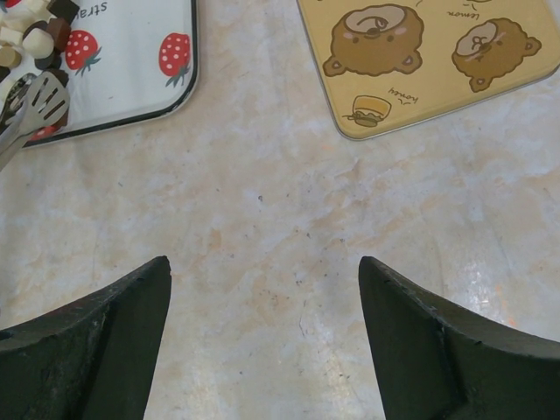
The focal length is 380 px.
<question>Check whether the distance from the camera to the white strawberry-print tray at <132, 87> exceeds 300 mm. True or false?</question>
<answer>True</answer>
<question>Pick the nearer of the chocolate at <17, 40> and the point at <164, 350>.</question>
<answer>point at <164, 350></answer>
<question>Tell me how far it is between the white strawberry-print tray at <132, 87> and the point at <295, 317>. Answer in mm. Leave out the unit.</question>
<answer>297</answer>
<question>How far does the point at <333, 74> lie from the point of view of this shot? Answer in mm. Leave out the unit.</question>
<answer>337</answer>
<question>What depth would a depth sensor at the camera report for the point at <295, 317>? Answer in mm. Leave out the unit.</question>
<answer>321</answer>
